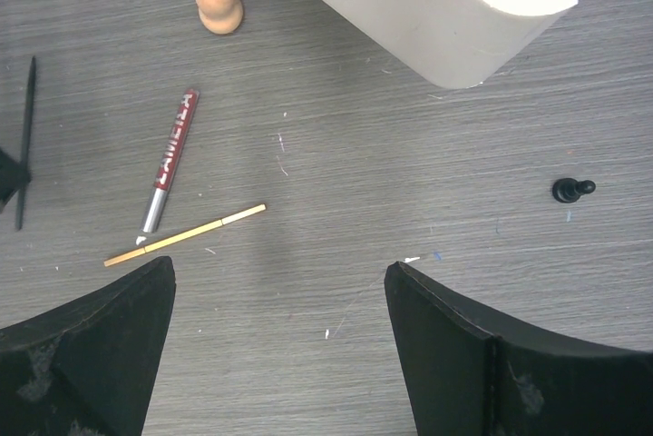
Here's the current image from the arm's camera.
Question: Which is closer to the manipulator's fingertips, the black knob @ x=570, y=190 or the tan pencil?
Answer: the tan pencil

